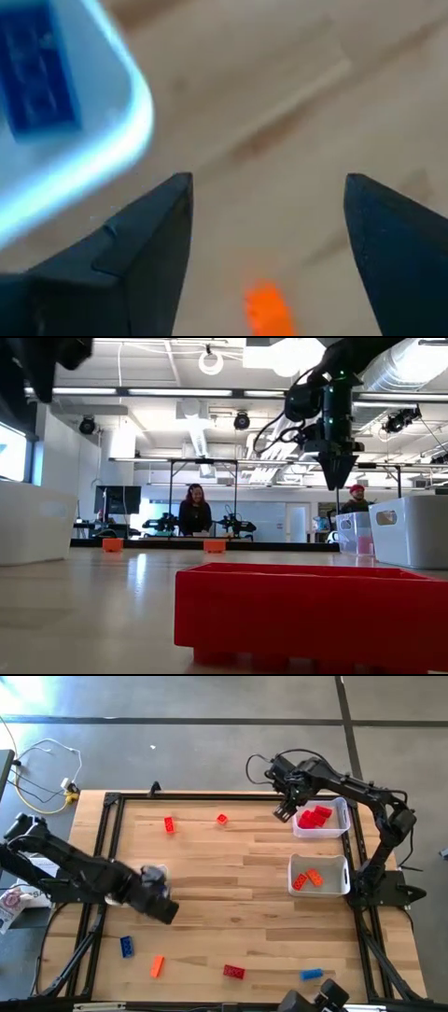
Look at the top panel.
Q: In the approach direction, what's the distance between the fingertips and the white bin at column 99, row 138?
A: 120 mm
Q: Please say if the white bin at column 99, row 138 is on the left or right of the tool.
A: left
